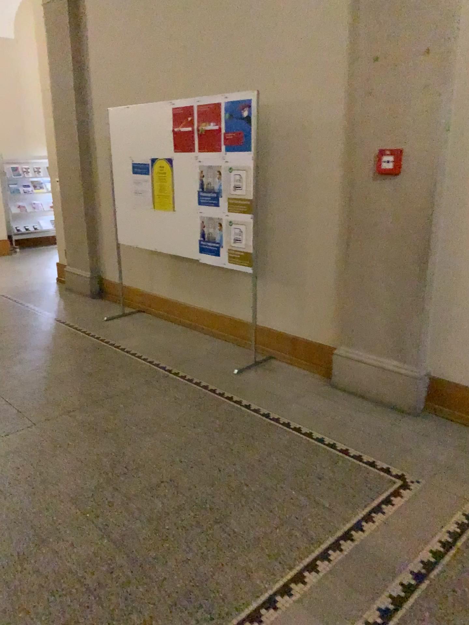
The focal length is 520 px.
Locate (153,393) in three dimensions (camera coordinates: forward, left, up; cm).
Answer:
(346, 53, -58)

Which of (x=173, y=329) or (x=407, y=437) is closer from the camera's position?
(x=407, y=437)

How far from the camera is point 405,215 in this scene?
9.80ft

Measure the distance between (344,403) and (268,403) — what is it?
1.59 feet

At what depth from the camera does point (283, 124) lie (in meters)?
3.63

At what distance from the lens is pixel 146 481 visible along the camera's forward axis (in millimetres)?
2510

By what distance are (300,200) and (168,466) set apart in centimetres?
204

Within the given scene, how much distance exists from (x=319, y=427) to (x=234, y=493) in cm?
79

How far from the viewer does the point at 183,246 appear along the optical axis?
4.22 m

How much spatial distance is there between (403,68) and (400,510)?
2.27 m

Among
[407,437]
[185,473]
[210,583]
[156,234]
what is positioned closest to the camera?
[210,583]

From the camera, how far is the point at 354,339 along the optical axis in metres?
3.39

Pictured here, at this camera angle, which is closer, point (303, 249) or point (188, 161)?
point (303, 249)

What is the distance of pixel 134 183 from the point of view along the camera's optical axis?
459 centimetres

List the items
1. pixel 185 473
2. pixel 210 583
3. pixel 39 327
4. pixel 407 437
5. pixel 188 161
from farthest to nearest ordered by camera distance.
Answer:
pixel 39 327, pixel 188 161, pixel 407 437, pixel 185 473, pixel 210 583

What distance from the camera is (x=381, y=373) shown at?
3.25 metres

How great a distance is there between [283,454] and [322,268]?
1403 mm

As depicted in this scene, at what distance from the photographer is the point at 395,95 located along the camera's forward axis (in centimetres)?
288

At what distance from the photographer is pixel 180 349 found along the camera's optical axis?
4.23m

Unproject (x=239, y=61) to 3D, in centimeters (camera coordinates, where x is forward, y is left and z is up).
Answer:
(380, -4, 179)

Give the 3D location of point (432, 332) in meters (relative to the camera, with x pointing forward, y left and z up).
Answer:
(3.12, -1.20, -0.16)

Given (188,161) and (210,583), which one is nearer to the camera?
(210,583)

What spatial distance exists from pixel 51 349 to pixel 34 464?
1704mm
